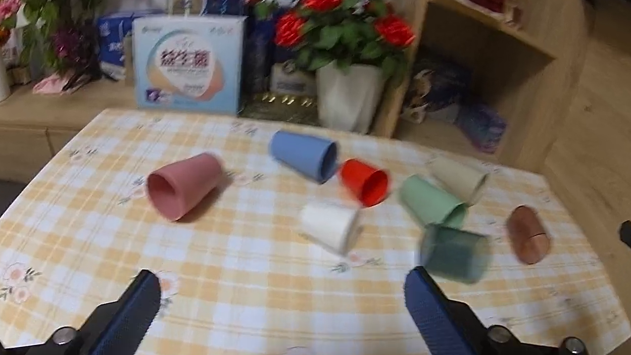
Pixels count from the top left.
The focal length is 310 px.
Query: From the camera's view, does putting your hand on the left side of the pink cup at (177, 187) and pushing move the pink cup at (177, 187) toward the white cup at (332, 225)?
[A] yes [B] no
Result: A
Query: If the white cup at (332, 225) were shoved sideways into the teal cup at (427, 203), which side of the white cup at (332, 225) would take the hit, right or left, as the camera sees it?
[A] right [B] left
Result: A
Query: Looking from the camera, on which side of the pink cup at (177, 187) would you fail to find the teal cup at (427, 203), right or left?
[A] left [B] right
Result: A
